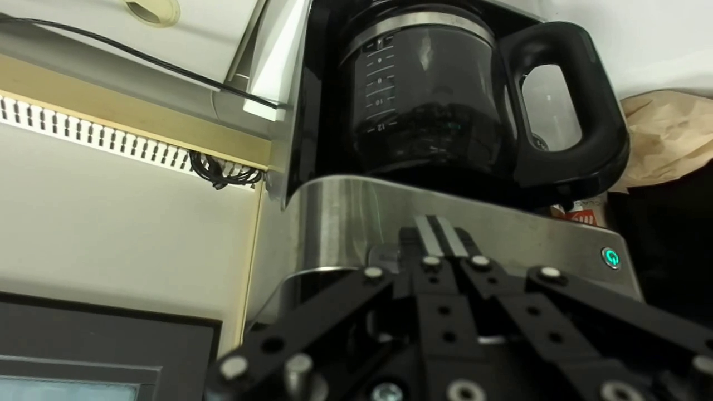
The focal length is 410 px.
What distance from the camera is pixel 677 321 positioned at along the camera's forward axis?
0.10 meters

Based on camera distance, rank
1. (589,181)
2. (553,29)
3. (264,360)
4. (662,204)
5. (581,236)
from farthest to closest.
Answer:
(662,204), (553,29), (589,181), (581,236), (264,360)

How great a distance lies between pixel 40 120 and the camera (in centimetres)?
50.6

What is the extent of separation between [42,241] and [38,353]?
0.13m

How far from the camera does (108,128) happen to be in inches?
20.36

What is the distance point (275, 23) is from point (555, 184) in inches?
13.05

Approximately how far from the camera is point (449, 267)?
5.03 inches

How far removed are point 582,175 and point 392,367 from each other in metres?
0.20

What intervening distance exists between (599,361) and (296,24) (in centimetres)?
38.7

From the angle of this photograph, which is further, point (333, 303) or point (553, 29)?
point (553, 29)

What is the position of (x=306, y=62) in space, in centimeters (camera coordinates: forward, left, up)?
(29.1, 3.6, 10.0)

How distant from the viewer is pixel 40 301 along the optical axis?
1.494 ft

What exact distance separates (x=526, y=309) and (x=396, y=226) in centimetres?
8.3

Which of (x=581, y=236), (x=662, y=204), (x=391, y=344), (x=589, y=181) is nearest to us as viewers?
(x=391, y=344)

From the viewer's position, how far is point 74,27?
54.7 cm

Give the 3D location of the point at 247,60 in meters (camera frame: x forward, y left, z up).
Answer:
(0.625, 0.168, 0.216)

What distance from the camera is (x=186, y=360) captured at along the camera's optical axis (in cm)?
49.3

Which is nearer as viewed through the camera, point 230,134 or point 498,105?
point 498,105

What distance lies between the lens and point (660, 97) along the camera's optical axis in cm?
43.2

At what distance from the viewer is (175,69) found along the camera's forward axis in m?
0.59

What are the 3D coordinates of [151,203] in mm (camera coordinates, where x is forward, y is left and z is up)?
(552, 277, -1)

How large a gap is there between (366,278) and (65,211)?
53.1cm

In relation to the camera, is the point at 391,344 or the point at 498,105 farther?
the point at 498,105
